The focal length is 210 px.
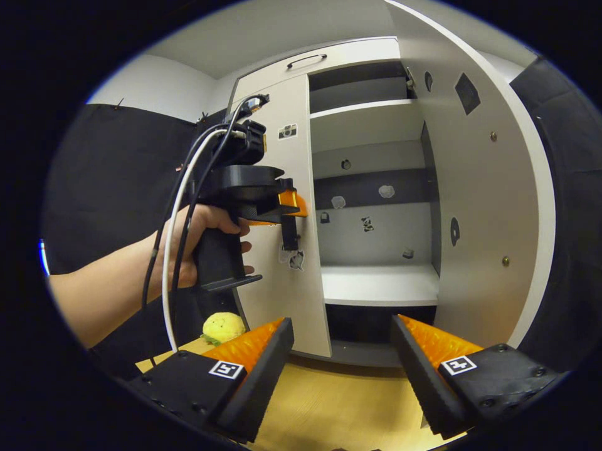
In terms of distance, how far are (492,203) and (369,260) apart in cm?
50.9

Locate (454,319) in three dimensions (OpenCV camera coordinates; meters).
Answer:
(0.181, 0.132, 0.165)

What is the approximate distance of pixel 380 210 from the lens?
1.806 ft

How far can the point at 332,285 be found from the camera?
45.0 centimetres

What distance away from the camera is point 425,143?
41.0 cm

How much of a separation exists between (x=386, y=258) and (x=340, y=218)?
0.654 ft

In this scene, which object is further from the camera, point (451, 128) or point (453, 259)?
point (453, 259)

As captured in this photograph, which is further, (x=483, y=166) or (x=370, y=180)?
(x=370, y=180)

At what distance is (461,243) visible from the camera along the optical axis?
173mm

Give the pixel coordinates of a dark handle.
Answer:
(306, 61)

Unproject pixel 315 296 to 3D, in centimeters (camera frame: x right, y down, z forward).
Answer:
(2.6, 16.5, 38.8)

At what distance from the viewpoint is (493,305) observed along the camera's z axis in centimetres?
8.1

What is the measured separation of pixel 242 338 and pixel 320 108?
731 millimetres

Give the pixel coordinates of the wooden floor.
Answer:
(337,401)

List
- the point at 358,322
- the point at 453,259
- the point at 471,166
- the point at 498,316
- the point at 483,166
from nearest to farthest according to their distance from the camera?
the point at 498,316 → the point at 483,166 → the point at 471,166 → the point at 453,259 → the point at 358,322

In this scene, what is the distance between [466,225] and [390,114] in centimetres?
35.0

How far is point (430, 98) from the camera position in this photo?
0.192 metres

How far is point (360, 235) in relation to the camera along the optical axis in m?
0.586

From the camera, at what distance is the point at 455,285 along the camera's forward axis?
7.28 inches

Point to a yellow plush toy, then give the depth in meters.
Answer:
[222,327], 0.633 meters
